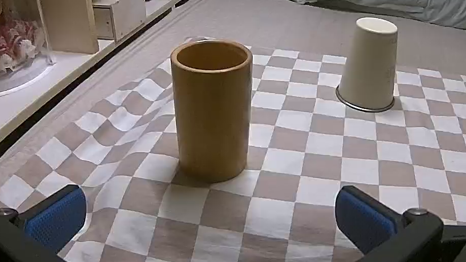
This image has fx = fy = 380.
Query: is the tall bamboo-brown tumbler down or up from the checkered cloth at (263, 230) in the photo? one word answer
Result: Up
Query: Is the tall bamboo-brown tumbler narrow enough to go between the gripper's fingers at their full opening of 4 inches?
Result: Yes
